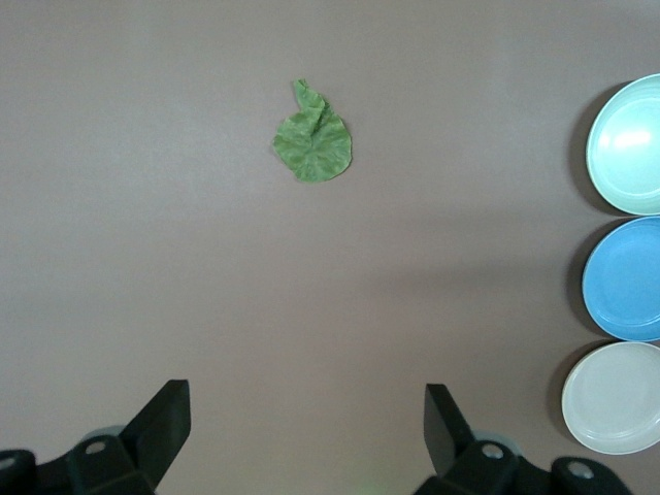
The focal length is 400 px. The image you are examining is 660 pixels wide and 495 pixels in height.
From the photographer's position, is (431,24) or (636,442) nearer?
(431,24)

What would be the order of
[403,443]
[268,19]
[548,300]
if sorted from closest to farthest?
[268,19], [548,300], [403,443]

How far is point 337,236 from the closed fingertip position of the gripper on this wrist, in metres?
0.46

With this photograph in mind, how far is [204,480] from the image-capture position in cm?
68.7

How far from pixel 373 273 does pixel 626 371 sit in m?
0.44

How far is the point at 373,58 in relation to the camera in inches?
22.58

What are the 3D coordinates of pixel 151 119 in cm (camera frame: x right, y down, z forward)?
(-27.0, -19.7, 58.8)

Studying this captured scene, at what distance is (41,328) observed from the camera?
642 millimetres

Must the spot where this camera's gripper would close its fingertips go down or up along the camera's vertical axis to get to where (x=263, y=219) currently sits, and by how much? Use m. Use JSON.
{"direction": "up", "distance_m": 0.113}

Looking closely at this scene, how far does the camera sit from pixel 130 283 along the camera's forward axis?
63.0 centimetres

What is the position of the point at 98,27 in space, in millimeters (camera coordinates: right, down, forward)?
(-336, -321, 567)

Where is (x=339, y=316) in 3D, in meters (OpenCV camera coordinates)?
(0.010, 0.102, 0.638)

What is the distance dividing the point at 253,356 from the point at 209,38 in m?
0.48

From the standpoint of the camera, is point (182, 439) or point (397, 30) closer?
point (182, 439)

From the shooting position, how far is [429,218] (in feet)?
2.01

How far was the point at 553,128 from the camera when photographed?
0.59 meters

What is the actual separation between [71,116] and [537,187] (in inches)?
27.78

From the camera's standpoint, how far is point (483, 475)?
0.310 ft

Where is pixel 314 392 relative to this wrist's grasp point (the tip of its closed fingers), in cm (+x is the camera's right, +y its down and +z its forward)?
(-2.1, 17.0, 49.5)

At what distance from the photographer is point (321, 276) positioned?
2.057 feet

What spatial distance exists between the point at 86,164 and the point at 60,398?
392mm

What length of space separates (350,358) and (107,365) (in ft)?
1.31

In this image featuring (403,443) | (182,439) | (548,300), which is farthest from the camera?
(403,443)

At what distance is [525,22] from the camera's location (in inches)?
22.22

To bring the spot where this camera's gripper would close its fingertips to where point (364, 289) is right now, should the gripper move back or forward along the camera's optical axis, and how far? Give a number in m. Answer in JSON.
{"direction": "forward", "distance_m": 0.466}

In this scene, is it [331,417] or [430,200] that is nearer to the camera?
[430,200]

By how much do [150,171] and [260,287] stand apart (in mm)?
241
